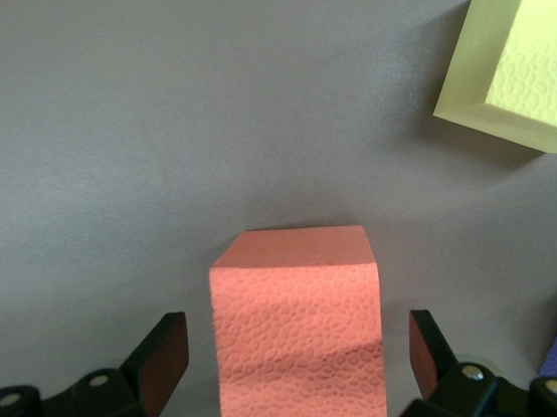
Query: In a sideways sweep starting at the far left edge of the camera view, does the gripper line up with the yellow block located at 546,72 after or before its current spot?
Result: After.
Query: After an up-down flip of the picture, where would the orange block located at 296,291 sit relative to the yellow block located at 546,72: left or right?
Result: Left.
